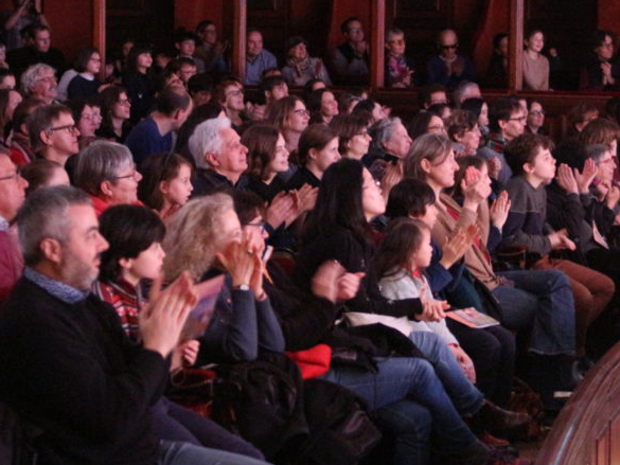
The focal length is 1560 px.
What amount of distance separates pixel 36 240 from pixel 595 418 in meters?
1.64

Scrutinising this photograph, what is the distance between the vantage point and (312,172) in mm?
6891

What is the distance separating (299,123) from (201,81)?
2.10 m

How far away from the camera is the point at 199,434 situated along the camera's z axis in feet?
14.1

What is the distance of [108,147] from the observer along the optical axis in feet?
18.0

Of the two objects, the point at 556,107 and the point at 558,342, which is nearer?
the point at 558,342

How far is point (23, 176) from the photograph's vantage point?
5.40 meters

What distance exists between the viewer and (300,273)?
536 cm

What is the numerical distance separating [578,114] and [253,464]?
6087 millimetres

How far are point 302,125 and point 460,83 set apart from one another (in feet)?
9.49

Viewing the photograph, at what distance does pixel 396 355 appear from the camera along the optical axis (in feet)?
17.8

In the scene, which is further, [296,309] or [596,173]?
[596,173]

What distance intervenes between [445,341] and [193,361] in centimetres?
165

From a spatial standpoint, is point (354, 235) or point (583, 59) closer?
point (354, 235)

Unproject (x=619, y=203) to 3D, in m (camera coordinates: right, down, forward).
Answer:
(1.69, -0.16, 8.48)

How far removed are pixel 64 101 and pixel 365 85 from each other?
3055 millimetres

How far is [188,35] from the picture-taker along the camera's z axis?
1249 centimetres

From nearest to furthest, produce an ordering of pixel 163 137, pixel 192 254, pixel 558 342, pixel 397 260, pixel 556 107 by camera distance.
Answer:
pixel 192 254
pixel 397 260
pixel 558 342
pixel 163 137
pixel 556 107

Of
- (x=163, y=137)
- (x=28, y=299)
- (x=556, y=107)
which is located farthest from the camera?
(x=556, y=107)

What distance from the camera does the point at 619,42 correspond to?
12.3 metres

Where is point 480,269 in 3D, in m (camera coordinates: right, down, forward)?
(0.74, 0.16, 6.79)

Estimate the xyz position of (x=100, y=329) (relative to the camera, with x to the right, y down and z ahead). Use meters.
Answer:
(-0.52, 0.24, 3.90)

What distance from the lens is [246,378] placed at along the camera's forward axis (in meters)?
4.56
